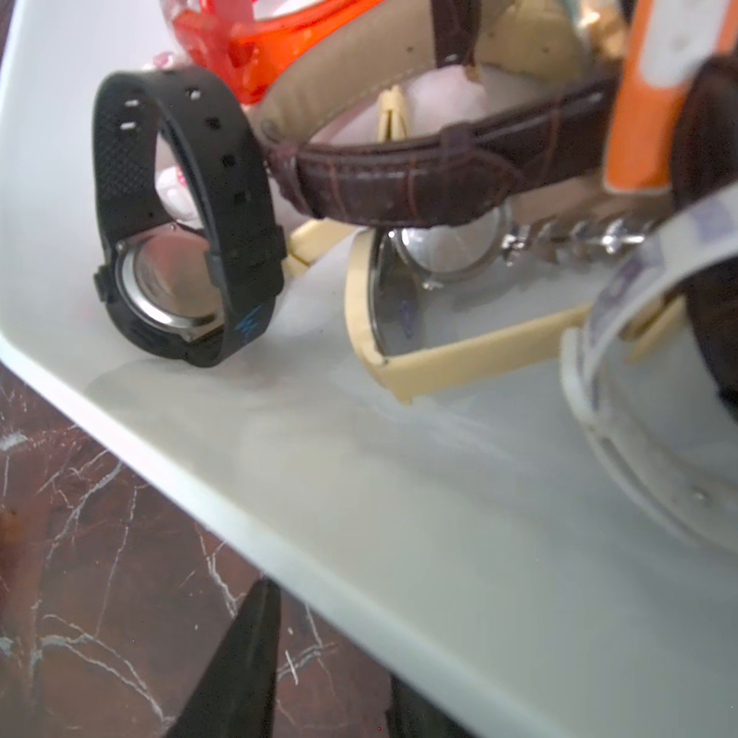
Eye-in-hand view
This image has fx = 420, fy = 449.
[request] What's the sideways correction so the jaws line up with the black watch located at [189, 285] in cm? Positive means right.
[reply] -4.7
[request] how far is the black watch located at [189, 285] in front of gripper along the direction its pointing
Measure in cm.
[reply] 7.0
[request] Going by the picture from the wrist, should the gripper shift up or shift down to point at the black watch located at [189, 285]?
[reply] up
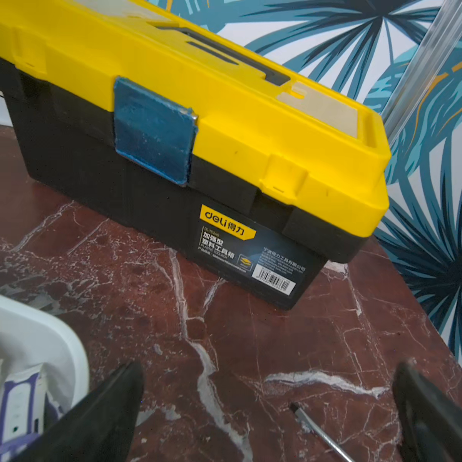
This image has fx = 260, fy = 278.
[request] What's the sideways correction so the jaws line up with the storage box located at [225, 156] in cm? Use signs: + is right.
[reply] -2.9
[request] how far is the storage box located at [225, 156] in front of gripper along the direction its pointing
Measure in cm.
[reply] 12.8
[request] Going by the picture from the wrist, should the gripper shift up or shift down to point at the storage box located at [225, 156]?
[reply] up
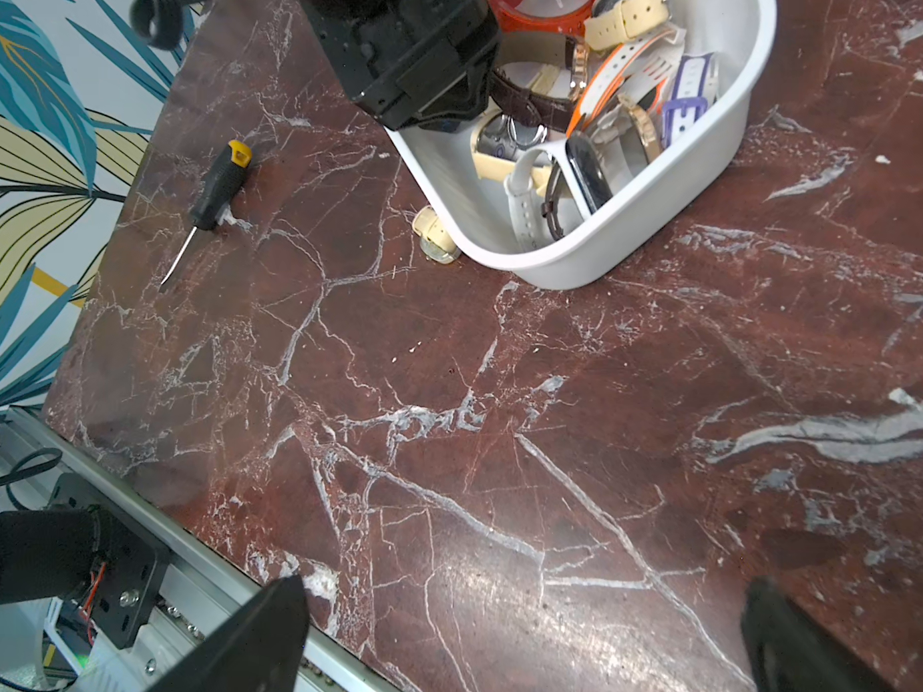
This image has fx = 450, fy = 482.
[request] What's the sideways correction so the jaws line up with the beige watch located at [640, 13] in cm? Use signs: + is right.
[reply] +5.6
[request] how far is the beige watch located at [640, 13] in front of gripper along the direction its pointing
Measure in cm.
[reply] 18.8
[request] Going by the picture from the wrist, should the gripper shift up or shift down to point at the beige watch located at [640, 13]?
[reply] up
